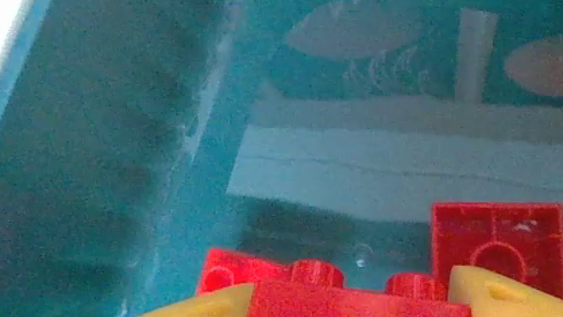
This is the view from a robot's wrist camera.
From the camera's perspective, does the dark teal tray @ [108, 53] sit right or left of the hand? Format: JSON
Answer:
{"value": "left"}
Does the gripper overshoot the dark teal tray @ [108, 53] with its fingertips when it advances 0.1 m in its pointing direction? Format: JSON
Answer:
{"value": true}
